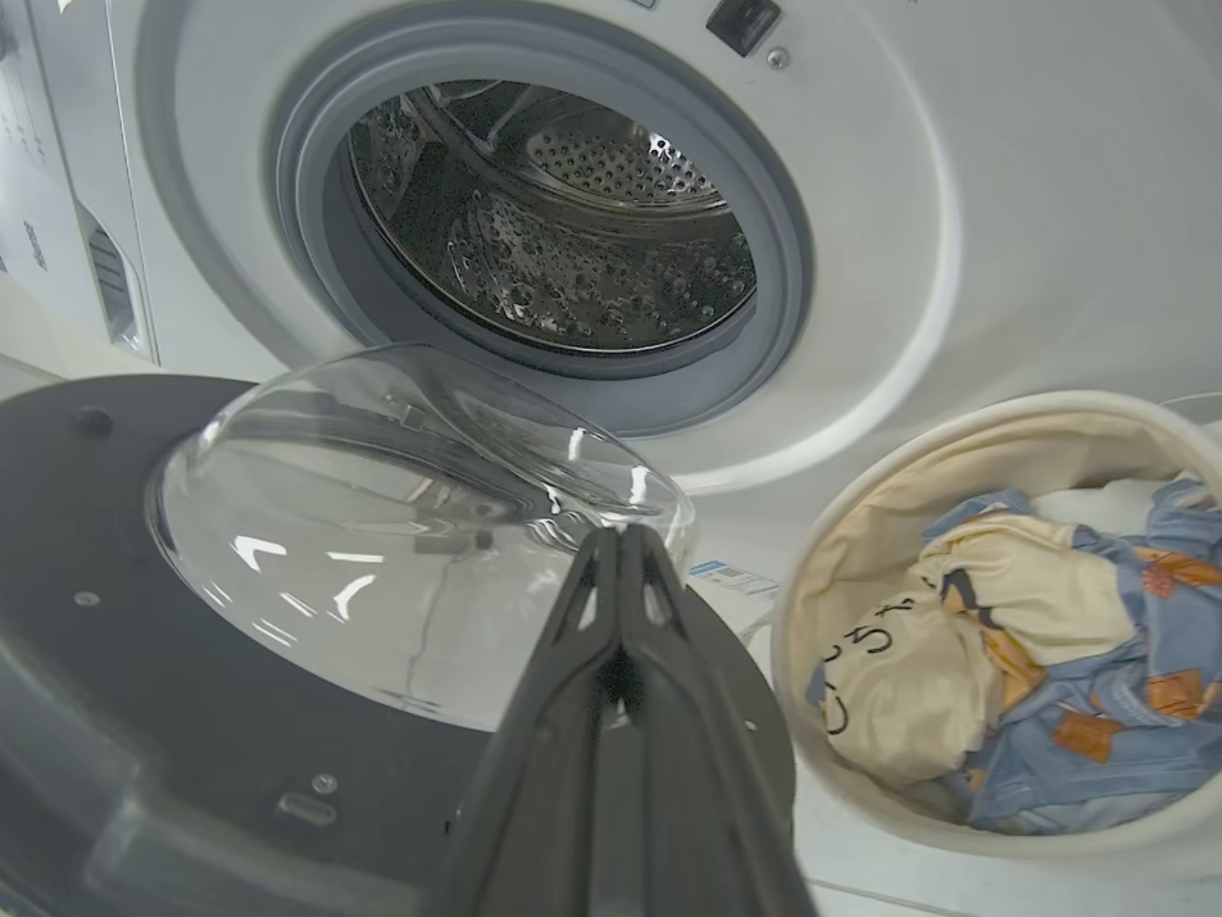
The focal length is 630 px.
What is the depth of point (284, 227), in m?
0.39
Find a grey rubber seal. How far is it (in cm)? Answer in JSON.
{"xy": [652, 393], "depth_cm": 53.2}
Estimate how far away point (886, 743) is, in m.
0.40
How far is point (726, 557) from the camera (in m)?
0.71
